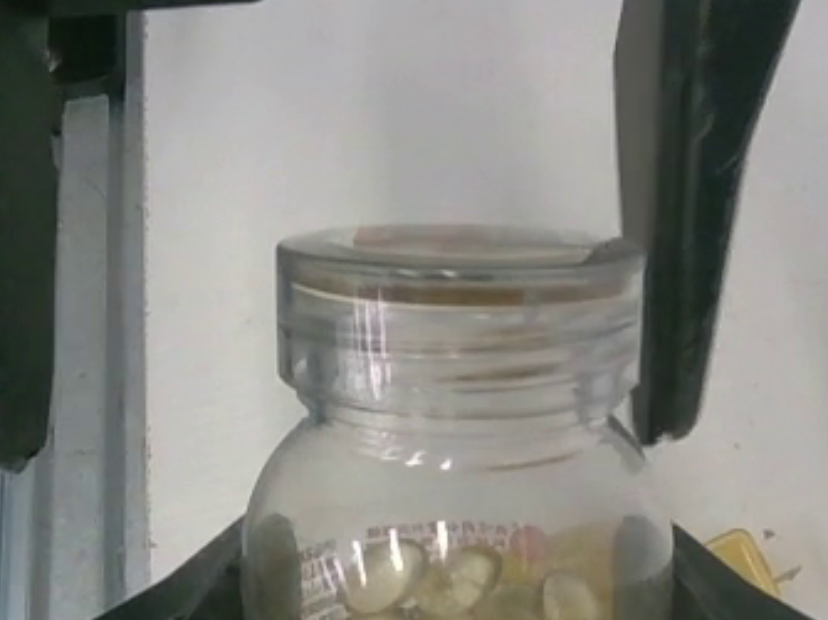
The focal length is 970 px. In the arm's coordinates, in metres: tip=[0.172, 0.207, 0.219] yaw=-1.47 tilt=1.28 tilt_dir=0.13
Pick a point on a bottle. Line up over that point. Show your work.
Bottle: at (460, 542)
Spot straight below the gripper: (459, 528)
Offset right in the picture ≈ 0.005 m
Offset up in the picture ≈ -0.018 m
Picture right, in the arm's axes = (cos(yaw), sin(yaw)) = (cos(-1.47), sin(-1.47)) = (0.101, -0.995)
Picture up, in the arm's axes = (-sin(yaw), cos(yaw)) = (0.995, 0.101)
Move = offset right · picture right + offset up · picture up = 0.005 · (0.101, -0.995) + (-0.018) · (0.995, 0.101) = (-0.017, -0.007) m
New position = tip + move = (0.172, 0.207) + (-0.017, -0.007) = (0.155, 0.200) m
Distance to move = √((-0.017)² + (-0.007)²) = 0.018 m
Already lined up (within 0.02 m)? 0.018 < 0.02, so yes
